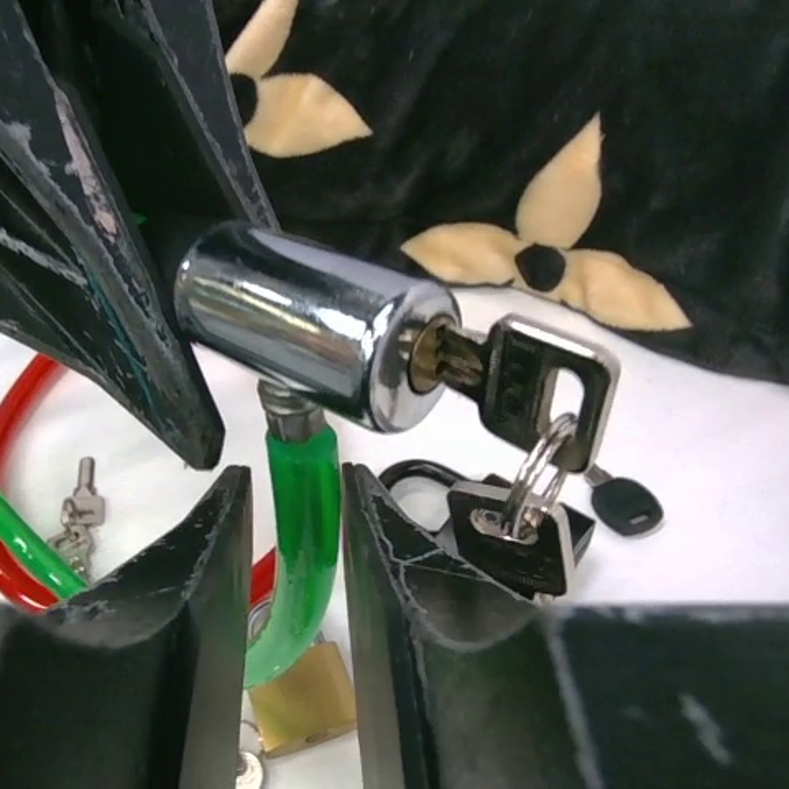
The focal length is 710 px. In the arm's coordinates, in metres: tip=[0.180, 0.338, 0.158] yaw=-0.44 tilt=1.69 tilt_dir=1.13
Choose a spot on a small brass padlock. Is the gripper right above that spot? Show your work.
Small brass padlock: at (306, 699)
Spot straight below the gripper: (307, 731)
Offset right in the picture ≈ 0.000 m
Offset up in the picture ≈ 0.011 m
Picture right, in the arm's axes = (cos(yaw), sin(yaw)) = (cos(-0.44), sin(-0.44)) = (0.905, -0.426)
Picture up, in the arm's axes = (-sin(yaw), cos(yaw)) = (0.426, 0.905)
Move = offset right · picture right + offset up · picture up = 0.000 · (0.905, -0.426) + 0.011 · (0.426, 0.905) = (0.005, 0.010) m
Goal = tip + move = (0.180, 0.338) + (0.005, 0.010) = (0.185, 0.348) m
Distance to move = √(0.005² + 0.010²) = 0.011 m
Lined up (within 0.02 m)? 0.011 < 0.02, so yes
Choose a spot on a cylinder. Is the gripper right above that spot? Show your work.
Cylinder: at (306, 313)
Spot straight below the gripper: (307, 731)
Offset right in the picture ≈ 0.004 m
Offset up in the picture ≈ -0.022 m (measured parallel to the ground, though from here the point appears above the landing spot)
Picture right, in the arm's axes = (cos(yaw), sin(yaw)) = (cos(-0.44), sin(-0.44)) = (0.905, -0.426)
Picture up, in the arm's axes = (-sin(yaw), cos(yaw)) = (0.426, 0.905)
Move = offset right · picture right + offset up · picture up = 0.004 · (0.905, -0.426) + (-0.022) · (0.426, 0.905) = (-0.006, -0.022) m
Goal = tip + move = (0.180, 0.338) + (-0.006, -0.022) = (0.174, 0.316) m
Distance to move = √((-0.006)² + (-0.022)²) = 0.023 m
Lined up (within 0.02 m)? 0.023 ≥ 0.02, so no
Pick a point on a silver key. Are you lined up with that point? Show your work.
Silver key: at (84, 505)
Spot straight below the gripper: (307, 731)
Offset right in the picture ≈ -0.101 m
Offset up in the picture ≈ 0.104 m
Picture right, in the arm's axes = (cos(yaw), sin(yaw)) = (cos(-0.44), sin(-0.44)) = (0.905, -0.426)
Picture up, in the arm's axes = (-sin(yaw), cos(yaw)) = (0.426, 0.905)
Move = offset right · picture right + offset up · picture up = -0.101 · (0.905, -0.426) + 0.104 · (0.426, 0.905) = (-0.047, 0.137) m
Goal = tip + move = (0.180, 0.338) + (-0.047, 0.137) = (0.133, 0.475) m
Distance to move = √((-0.047)² + 0.137²) = 0.145 m
Lined up (within 0.02 m)? 0.145 ≥ 0.02, so no
